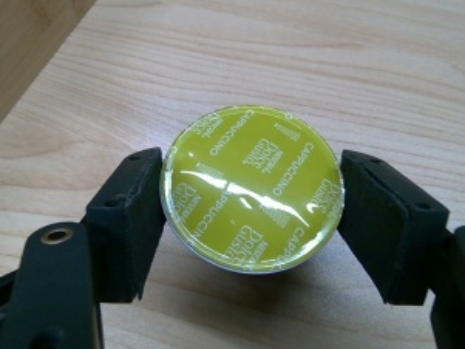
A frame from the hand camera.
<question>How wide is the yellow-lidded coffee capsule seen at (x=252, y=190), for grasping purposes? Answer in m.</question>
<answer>approx. 0.046 m</answer>
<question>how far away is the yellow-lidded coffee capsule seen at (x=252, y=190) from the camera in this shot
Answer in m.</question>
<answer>approx. 0.084 m</answer>
